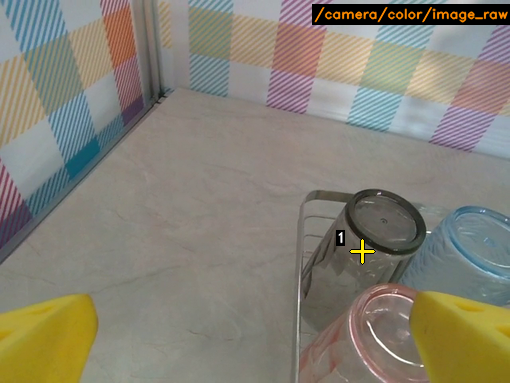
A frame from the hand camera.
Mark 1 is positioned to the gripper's right.
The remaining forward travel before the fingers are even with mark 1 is 11.2 cm.
